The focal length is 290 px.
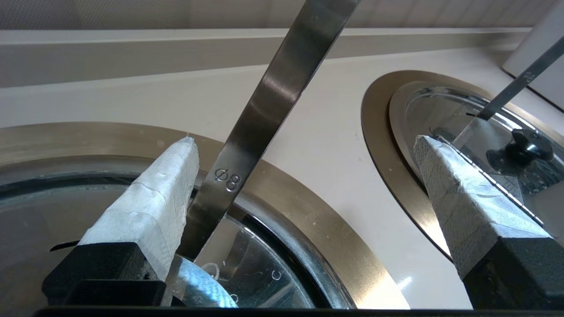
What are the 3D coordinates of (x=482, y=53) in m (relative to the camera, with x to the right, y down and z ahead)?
(0.339, -0.183, 0.478)

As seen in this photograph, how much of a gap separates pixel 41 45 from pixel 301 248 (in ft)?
0.636

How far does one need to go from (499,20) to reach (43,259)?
27.43 inches

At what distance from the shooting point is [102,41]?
18.6 cm

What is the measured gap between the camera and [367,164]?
0.221 m

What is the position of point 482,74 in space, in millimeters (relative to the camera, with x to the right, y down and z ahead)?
(295, -130, 417)

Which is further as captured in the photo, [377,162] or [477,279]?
[377,162]

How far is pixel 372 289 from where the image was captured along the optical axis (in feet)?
0.495

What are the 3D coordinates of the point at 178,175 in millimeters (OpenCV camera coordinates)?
(-37, 5, 102)

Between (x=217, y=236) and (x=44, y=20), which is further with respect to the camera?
(x=44, y=20)

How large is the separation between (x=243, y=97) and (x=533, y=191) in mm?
266

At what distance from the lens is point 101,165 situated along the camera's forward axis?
5.99 inches

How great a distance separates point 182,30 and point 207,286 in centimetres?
18.7

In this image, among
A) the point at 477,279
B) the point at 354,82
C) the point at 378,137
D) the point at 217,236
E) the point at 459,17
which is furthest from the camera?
the point at 459,17

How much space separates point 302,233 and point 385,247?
0.186 feet

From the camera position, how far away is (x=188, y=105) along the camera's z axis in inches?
8.28

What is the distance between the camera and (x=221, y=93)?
22.9 centimetres

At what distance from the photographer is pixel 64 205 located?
13.8 centimetres

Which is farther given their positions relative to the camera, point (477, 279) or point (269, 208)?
point (269, 208)

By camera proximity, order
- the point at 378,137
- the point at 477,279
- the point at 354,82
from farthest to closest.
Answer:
the point at 354,82 > the point at 378,137 > the point at 477,279

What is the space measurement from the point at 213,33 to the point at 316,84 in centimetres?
10.4

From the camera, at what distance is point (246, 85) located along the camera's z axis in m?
0.244

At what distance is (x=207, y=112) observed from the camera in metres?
0.210
